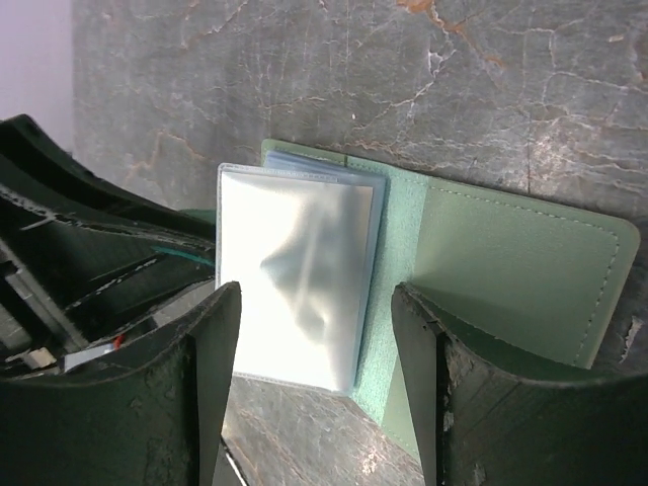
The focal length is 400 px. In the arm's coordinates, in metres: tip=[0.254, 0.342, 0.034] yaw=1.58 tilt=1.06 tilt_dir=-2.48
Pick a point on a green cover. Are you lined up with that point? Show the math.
Green cover: pixel (532, 270)
Spot straight below the gripper: (343, 285)
Offset right in the image ≈ 0.068 m
Offset up in the image ≈ 0.013 m
Image right, in the arm's axes = (cos(yaw), sin(yaw)) = (cos(1.58), sin(1.58)) = (-0.009, 1.000)
Image up, in the arm's axes = (-sin(yaw), cos(yaw)) = (-1.000, -0.009)
Move = offset right × image right + offset up × image up = 0.068 × (-0.009, 1.000) + 0.013 × (-1.000, -0.009) = (-0.014, 0.068) m
Target = tip + move = (0.254, 0.342) + (-0.014, 0.068) = (0.240, 0.410) m
Length of the move = √((-0.014)² + 0.068²) = 0.069 m
Lined up (within 0.02 m)? 0.069 ≥ 0.02, so no
